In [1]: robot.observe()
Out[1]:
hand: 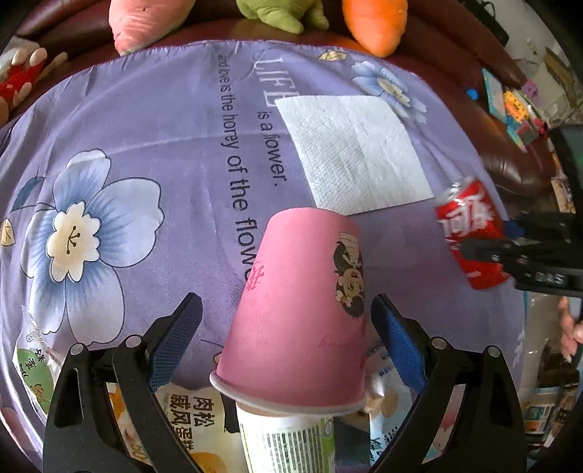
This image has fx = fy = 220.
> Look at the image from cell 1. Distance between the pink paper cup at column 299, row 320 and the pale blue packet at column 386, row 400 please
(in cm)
Approximately 7.9 cm.
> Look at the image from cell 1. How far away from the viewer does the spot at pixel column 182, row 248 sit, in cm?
Approximately 13.4 cm.
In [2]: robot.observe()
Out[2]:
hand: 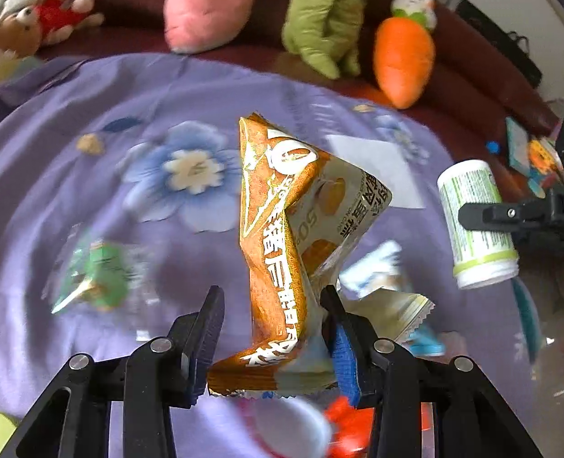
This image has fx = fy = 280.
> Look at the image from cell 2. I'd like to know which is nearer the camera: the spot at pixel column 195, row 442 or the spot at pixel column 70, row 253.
The spot at pixel column 195, row 442.
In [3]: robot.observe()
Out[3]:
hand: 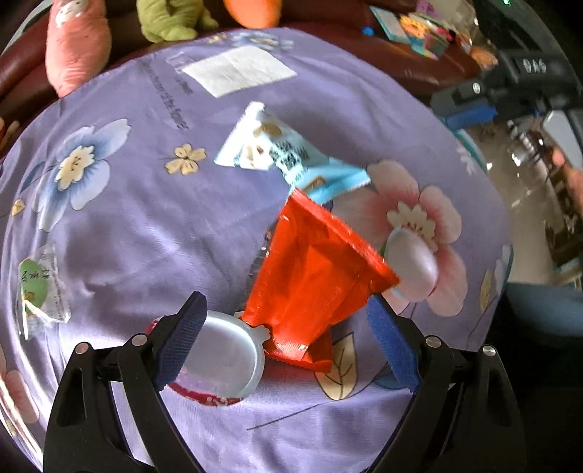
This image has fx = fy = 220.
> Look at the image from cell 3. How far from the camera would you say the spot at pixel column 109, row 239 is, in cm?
Approximately 14.4 cm.
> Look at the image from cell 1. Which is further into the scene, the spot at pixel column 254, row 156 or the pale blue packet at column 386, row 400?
The spot at pixel column 254, row 156.
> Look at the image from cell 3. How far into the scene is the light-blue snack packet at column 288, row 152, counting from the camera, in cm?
Approximately 14.5 cm.
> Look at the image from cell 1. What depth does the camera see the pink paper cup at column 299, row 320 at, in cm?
Approximately 7.6 cm.
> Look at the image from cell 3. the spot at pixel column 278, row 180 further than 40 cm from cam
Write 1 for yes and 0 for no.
0
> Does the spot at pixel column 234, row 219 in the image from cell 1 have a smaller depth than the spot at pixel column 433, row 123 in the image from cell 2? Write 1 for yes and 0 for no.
1
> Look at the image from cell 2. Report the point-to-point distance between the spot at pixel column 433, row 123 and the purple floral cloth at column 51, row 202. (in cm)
Approximately 105.5 cm.
